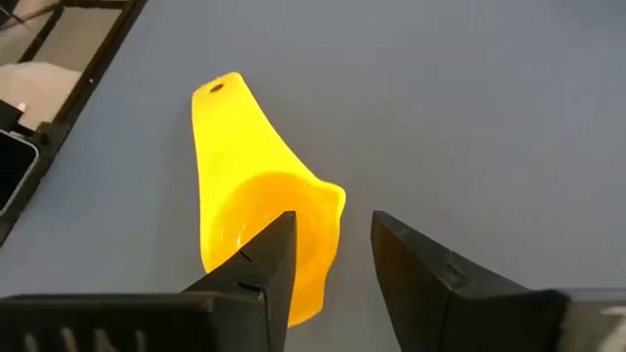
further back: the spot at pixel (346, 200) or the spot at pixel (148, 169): The spot at pixel (148, 169)
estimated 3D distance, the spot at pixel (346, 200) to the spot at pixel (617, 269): 10cm
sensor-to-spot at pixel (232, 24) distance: 20cm
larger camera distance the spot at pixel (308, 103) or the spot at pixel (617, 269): The spot at pixel (308, 103)
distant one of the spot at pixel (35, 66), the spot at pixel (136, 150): The spot at pixel (35, 66)
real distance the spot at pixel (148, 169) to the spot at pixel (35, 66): 14cm
